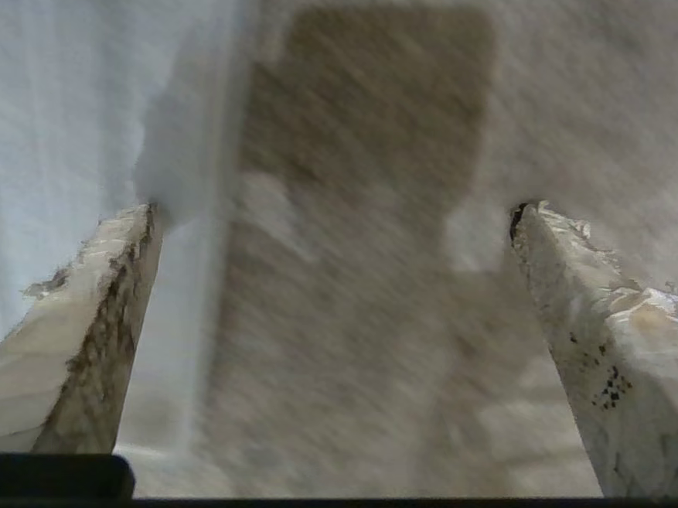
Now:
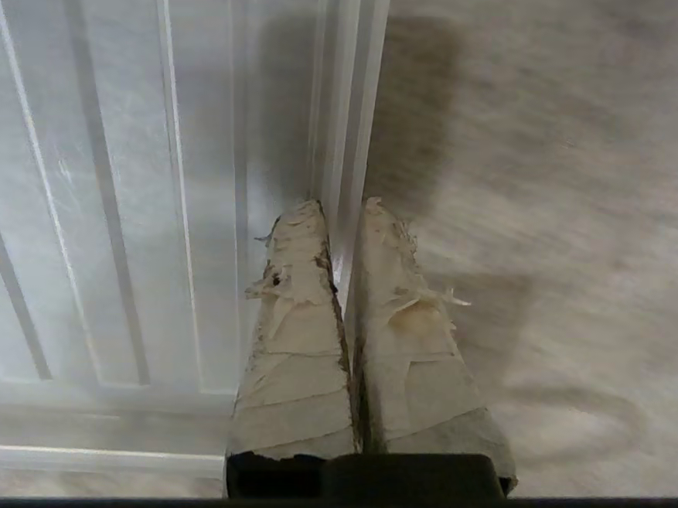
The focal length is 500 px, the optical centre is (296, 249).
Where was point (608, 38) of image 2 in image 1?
[613, 71]
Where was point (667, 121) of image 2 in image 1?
out of view
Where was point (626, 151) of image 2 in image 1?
[641, 171]
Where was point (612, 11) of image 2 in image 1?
[614, 48]
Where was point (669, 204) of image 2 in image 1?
out of view
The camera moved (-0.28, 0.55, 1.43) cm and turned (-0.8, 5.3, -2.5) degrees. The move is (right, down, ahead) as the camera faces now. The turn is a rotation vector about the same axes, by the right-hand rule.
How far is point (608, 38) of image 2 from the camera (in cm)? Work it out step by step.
In image 1: (613, 71)
Lens distortion: small
With the camera's turn undone = (613, 71) rotated by (0.8, -5.3, 2.5) degrees = (560, 85)
Parallax in x = 560 - 608 = -48 px
Pixels from centre = 560 - 296 = 264 px
Depth = (focal length * move right - pixels from centre * move ahead) / parallax = (500 * (-0.28) - 264 * 1.43) / (-48) = (-140 - 377.52) / (-48) = -517.52 / (-48) = 10.8 cm
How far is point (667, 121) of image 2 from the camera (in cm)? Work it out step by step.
In image 1: out of view, so can't triangulate
Depth by eye ≈ 11.8 cm
